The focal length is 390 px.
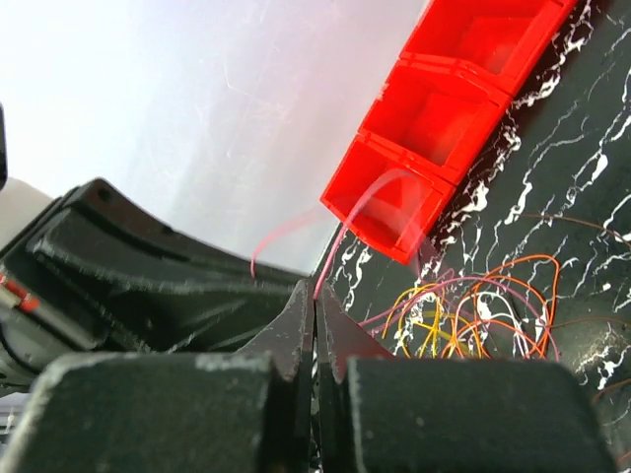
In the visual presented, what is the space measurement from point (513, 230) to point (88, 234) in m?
0.421

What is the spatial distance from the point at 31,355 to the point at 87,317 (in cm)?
3.9

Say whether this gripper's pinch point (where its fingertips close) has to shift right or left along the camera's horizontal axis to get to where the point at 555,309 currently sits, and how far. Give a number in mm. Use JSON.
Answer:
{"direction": "right", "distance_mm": 236}

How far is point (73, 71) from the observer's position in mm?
497

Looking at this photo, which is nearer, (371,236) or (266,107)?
(371,236)

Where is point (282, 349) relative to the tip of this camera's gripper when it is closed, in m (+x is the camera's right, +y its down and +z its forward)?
(-0.006, 0.004, -0.066)

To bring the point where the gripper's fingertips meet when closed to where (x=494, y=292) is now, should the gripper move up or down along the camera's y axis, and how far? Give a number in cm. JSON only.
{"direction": "down", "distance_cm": 3.9}

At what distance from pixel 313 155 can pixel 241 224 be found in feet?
0.583

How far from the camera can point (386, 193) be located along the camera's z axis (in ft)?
2.013

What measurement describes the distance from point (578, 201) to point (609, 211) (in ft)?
0.101

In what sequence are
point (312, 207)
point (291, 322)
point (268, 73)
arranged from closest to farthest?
1. point (291, 322)
2. point (268, 73)
3. point (312, 207)

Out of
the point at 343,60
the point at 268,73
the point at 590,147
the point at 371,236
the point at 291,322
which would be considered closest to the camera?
the point at 291,322

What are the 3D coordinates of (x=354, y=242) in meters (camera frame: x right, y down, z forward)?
(0.058, 0.004, 0.647)

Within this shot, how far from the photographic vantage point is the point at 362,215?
63.9 cm

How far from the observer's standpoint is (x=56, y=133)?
516 mm

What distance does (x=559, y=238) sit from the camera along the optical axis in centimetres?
39.4

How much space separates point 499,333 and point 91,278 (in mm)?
398

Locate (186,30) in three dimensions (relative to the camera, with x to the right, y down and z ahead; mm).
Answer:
(-184, -292, 530)

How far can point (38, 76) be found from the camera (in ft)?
1.589

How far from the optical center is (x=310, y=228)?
29.62 inches

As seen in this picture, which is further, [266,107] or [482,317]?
[266,107]

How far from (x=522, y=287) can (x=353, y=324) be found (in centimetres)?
37.7

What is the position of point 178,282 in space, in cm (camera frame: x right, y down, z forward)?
(-6.0, 1.8, 16.6)

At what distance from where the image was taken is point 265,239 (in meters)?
0.719

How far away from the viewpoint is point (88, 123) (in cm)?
52.6

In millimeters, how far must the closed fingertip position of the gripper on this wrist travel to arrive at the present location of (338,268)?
514

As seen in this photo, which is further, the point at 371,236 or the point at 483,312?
the point at 371,236
